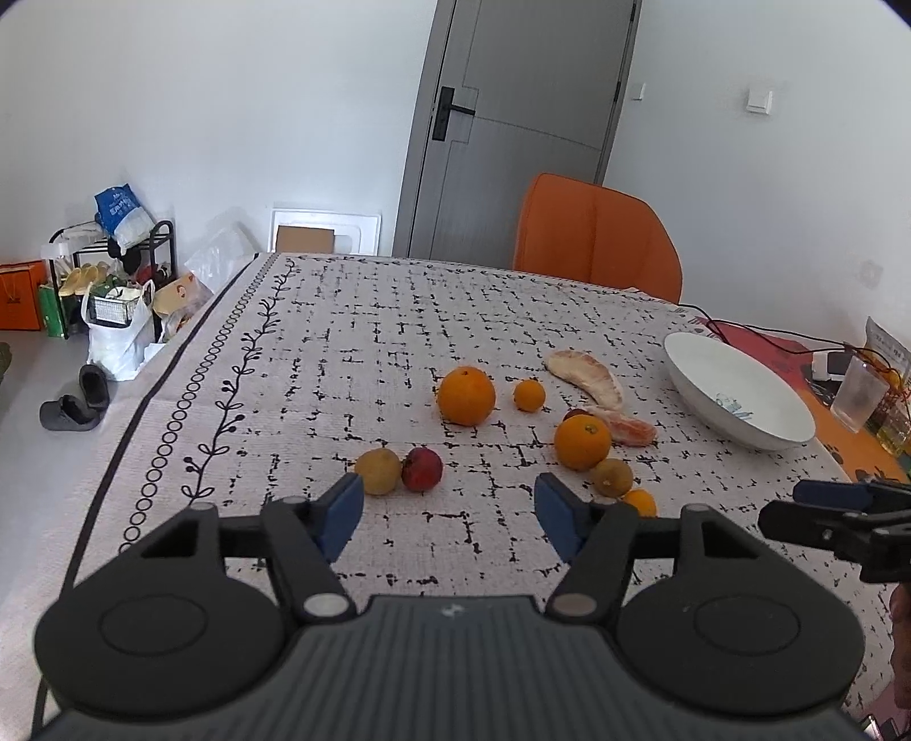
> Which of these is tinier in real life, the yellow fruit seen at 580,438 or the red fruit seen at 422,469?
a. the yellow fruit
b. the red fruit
b
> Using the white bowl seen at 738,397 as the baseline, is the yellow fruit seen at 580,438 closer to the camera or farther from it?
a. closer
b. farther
a
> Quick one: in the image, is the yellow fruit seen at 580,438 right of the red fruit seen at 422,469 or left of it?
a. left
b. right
b
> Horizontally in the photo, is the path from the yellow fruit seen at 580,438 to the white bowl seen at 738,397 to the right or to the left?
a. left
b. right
b
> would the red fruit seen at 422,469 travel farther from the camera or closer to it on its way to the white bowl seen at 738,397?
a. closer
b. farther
b
